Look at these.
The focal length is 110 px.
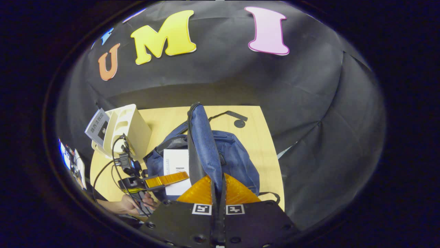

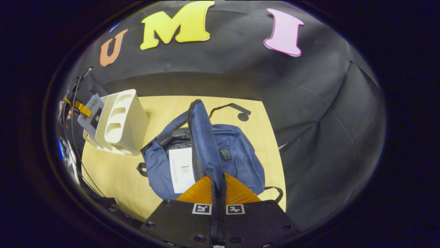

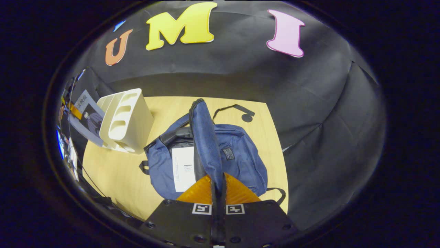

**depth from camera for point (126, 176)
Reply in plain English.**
Looking through the camera, point (126, 176) is about 34.2 centimetres away.

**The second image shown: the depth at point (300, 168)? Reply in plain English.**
Judging by eye, point (300, 168) is 73.1 centimetres from the camera.

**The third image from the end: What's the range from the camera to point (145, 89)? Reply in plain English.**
Along the camera's viewing axis, point (145, 89) is 51.8 centimetres out.

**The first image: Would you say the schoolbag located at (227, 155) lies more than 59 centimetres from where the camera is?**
No

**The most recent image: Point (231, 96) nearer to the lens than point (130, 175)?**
No

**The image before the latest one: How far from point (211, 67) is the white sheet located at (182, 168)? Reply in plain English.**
Point (211, 67) lies at a distance from the white sheet located at (182, 168) of about 48.7 centimetres.

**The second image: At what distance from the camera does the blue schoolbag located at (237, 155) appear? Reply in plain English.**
In camera coordinates, the blue schoolbag located at (237, 155) has a depth of 37.2 centimetres.

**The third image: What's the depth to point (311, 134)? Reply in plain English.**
The range from the camera to point (311, 134) is 61.9 centimetres.

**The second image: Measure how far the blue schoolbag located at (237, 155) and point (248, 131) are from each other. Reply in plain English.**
The real-world distance between the blue schoolbag located at (237, 155) and point (248, 131) is approximately 19.5 centimetres.

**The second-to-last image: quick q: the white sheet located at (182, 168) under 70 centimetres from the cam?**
Yes

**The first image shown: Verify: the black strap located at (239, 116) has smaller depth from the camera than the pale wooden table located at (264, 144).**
No

